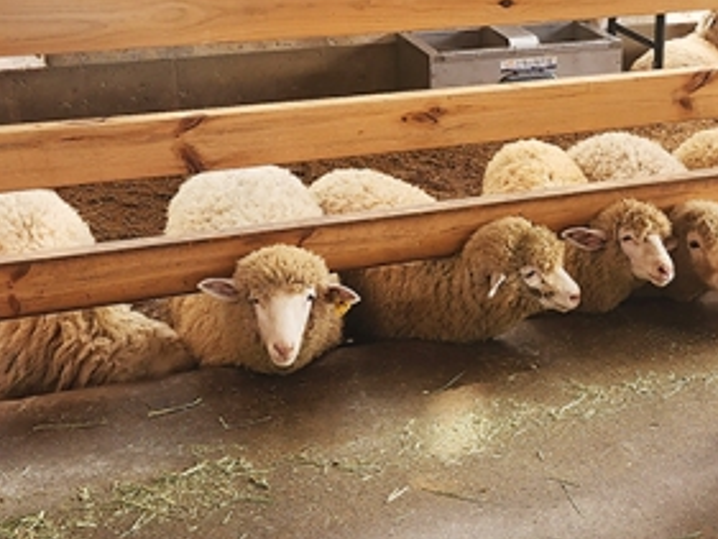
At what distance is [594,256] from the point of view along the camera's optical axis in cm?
402

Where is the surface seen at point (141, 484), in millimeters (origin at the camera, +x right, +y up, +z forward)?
(-551, -545, 3212)

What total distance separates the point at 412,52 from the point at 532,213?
3.33m

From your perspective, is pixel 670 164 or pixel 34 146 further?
pixel 670 164

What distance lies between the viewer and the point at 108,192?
19.7 feet

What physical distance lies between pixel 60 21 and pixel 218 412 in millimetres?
1199

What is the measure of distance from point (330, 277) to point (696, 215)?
1248 mm

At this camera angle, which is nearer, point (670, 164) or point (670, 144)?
point (670, 164)

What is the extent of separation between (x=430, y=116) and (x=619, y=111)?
664mm

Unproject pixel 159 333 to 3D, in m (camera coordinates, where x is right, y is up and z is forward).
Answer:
(-0.62, -0.19, 3.88)

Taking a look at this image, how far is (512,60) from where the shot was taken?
6614 mm

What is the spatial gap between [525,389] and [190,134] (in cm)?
125

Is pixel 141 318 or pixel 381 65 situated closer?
pixel 141 318

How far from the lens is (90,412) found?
3579mm

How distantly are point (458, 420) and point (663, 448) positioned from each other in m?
0.58

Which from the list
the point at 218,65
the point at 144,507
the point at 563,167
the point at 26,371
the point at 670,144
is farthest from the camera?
the point at 218,65

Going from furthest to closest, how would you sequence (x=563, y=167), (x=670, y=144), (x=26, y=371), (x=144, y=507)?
(x=670, y=144) > (x=563, y=167) > (x=26, y=371) > (x=144, y=507)

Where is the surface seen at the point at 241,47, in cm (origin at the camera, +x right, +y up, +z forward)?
(-76, 145, 776)

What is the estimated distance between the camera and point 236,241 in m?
3.67

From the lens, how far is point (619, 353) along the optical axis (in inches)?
151

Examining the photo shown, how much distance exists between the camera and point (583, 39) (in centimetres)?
711

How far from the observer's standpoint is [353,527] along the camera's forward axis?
2989 mm

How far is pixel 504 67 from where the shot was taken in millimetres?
6584
